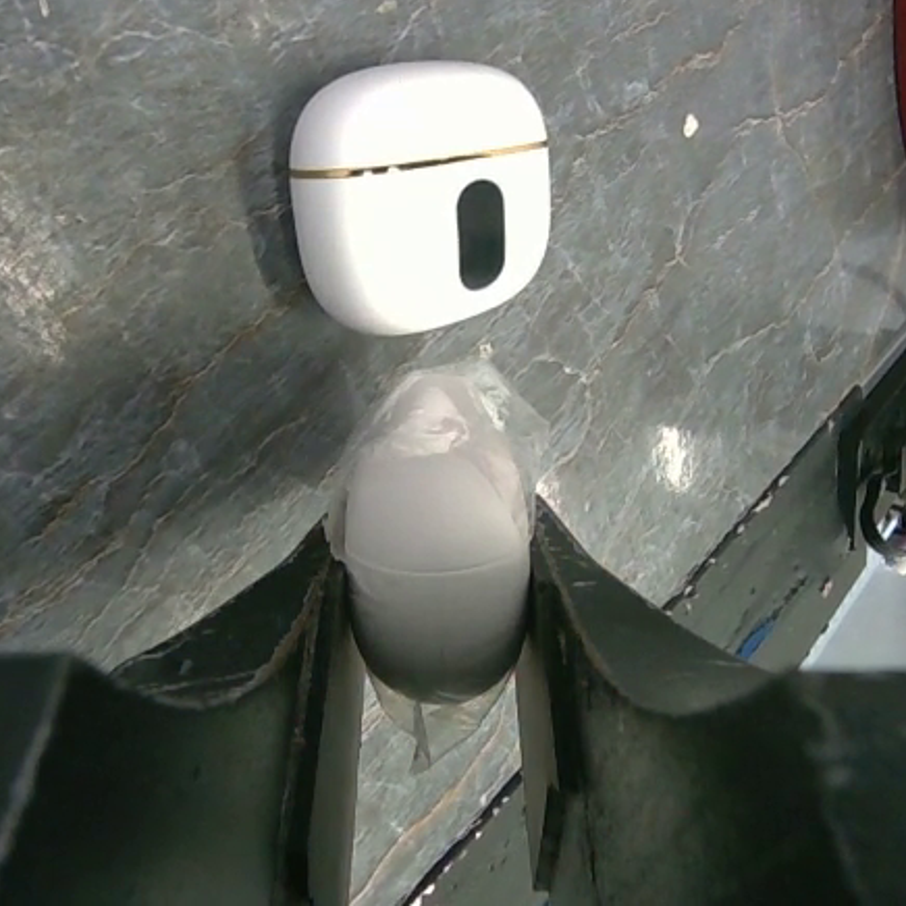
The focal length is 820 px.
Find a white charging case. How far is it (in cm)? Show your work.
Position in the image: (420, 169)
Edge pixels: (420, 63), (420, 331)
Size in the image = 331 − 63 = 268 px
True size ≈ 4.4 cm
Depth = focal length × true size / size in the image = 820 × 4.4 / 268 = 13.5 cm
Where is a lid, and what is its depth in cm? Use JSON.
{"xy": [383, 117], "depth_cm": 12.5}
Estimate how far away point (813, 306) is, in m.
0.32
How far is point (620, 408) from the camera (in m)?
0.23
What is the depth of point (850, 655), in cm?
45.1
